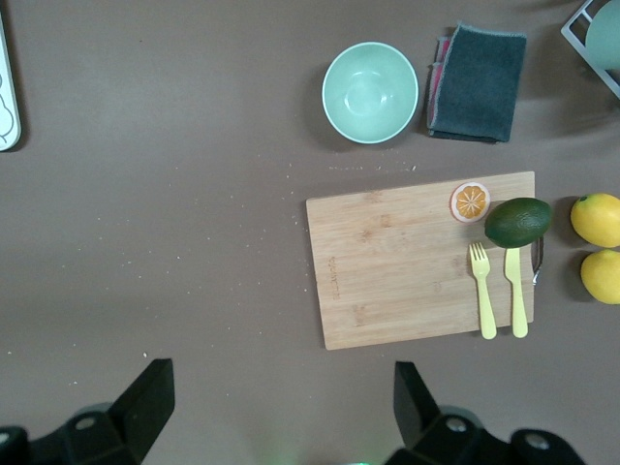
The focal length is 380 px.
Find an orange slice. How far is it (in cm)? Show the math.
Location: (470, 201)
Opposite edges: (470, 182), (470, 222)
Span in pixels = 222 - 182 = 40 px
Real span ≈ 5.7 cm
Distance from the camera = focal length × real span / span in pixels = 380 × 5.7 / 40 = 54.1 cm
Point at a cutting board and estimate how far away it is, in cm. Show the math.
Location: (394, 278)
Opposite edges: (419, 185), (439, 335)
Span in pixels = √((439 - 419)² + (335 - 185)²) = 151 px
Real span ≈ 23.6 cm
Distance from the camera = focal length × real span / span in pixels = 380 × 23.6 / 151 = 59.4 cm
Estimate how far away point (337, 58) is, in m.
0.460
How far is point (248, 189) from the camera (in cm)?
54.0
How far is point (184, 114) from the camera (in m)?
0.515
